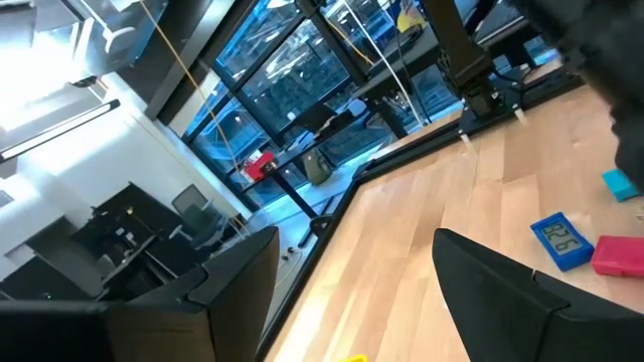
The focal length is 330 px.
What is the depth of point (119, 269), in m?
3.12
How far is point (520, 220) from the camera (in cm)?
41.2
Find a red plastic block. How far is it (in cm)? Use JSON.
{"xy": [618, 256], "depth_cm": 28.4}
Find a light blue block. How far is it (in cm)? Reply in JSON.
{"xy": [622, 189], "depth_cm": 33.4}
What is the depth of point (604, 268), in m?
0.29
